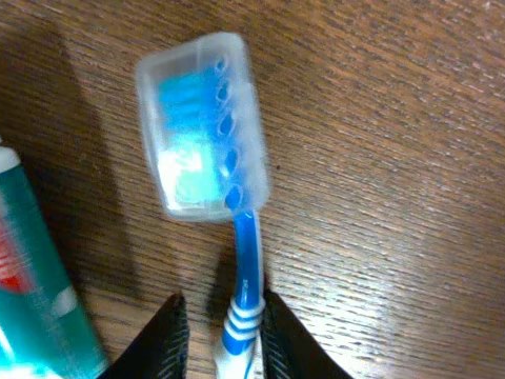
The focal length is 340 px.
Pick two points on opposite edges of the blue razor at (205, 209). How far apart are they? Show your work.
Physical size ≈ 2.5 cm
Endpoints: (170, 216), (266, 199)
Size in the image = sqrt((266 - 170)^2 + (216 - 199)^2) = 97 px
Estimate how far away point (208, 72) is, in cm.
7.4
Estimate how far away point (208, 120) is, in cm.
7.5
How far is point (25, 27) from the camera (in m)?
0.076
